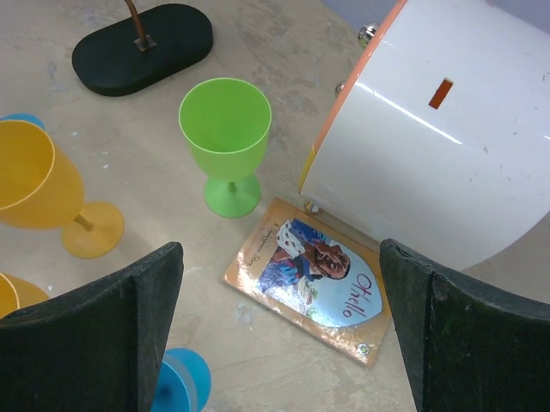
[INFO] hand lateral shift for the book (cm): 1.9 right
[INFO] jaw tips to the book forward along the approach axis (cm): 12.7
